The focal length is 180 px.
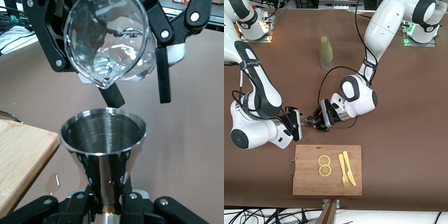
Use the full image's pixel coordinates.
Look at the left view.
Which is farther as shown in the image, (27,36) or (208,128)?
(27,36)

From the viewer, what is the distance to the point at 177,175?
0.777 ft

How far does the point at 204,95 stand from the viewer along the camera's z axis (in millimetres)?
406

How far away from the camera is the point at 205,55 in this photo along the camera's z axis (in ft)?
2.056

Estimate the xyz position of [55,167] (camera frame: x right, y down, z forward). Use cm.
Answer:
(-7.2, 7.1, 23.5)

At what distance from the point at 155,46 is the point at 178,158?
17.9 cm

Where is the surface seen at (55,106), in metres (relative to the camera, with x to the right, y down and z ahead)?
(-0.102, -0.009, 0.333)

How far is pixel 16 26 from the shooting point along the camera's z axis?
0.663 metres

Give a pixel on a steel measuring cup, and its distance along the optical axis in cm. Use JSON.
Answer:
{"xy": [103, 133], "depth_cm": 12.1}

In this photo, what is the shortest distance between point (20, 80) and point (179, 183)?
1.206ft

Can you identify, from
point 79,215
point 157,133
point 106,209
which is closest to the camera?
point 79,215

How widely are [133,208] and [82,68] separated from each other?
0.103 metres

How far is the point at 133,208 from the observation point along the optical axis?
0.101 meters

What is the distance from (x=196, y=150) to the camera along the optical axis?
0.898 ft

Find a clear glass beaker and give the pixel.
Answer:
(107, 46)

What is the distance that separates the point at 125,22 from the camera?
0.130m

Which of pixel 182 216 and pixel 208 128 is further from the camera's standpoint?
pixel 208 128

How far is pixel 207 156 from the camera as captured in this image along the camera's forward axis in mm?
265

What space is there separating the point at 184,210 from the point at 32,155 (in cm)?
18.7
